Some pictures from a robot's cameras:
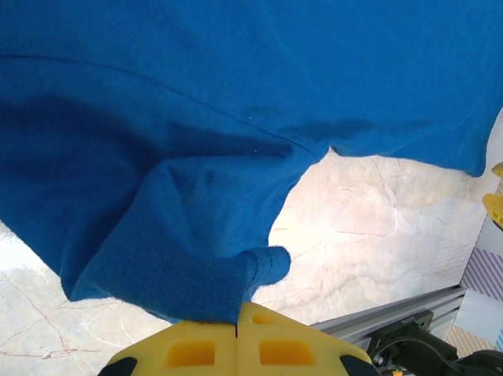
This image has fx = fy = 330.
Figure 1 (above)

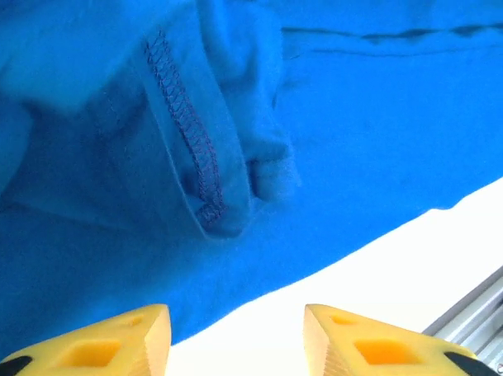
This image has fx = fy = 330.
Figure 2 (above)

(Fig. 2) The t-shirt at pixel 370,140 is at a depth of 18.5 cm.
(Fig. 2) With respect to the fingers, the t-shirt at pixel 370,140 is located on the right.
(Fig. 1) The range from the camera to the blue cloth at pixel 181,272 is 8.7 cm.
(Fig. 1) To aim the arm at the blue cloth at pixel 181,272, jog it 1.5 cm to the left and 1.7 cm up.
